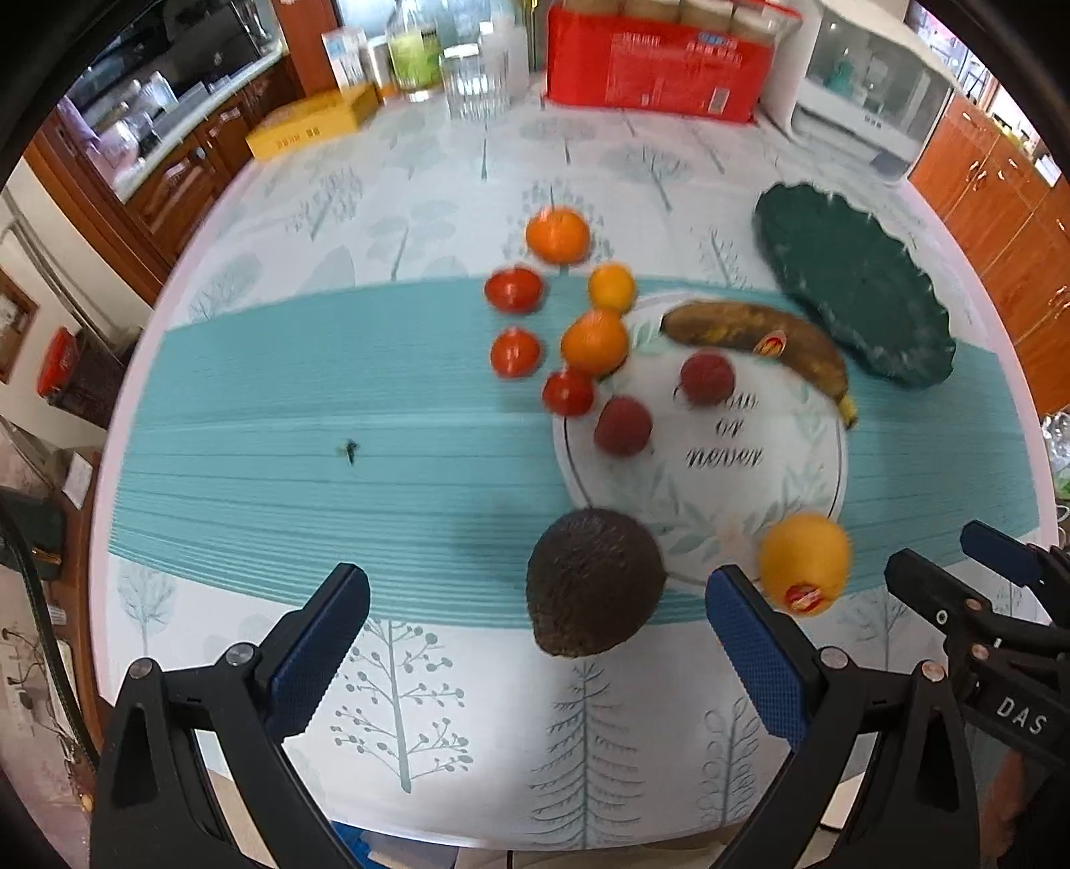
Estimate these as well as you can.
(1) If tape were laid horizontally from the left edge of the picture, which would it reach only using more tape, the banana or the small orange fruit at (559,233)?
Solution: the banana
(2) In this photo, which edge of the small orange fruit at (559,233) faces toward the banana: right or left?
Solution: right
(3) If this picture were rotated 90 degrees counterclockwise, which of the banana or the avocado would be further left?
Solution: the banana
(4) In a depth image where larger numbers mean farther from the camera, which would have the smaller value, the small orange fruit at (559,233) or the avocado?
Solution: the avocado
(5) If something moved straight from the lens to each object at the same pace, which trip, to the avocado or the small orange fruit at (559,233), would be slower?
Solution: the small orange fruit
